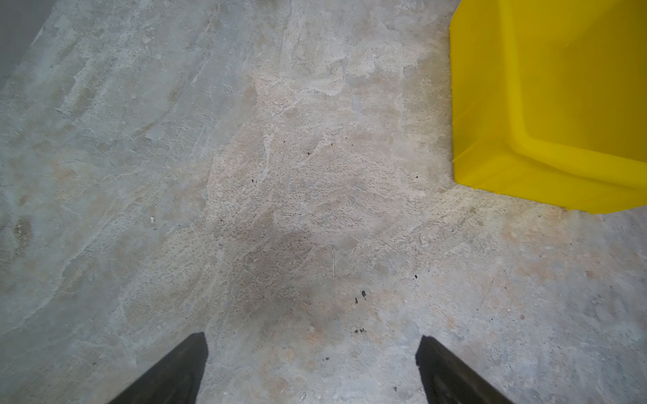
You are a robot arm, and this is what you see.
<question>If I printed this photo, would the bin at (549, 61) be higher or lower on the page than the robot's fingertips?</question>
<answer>higher</answer>
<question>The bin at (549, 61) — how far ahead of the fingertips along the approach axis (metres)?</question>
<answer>0.261</answer>
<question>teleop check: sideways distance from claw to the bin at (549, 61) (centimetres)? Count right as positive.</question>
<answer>+29.2</answer>
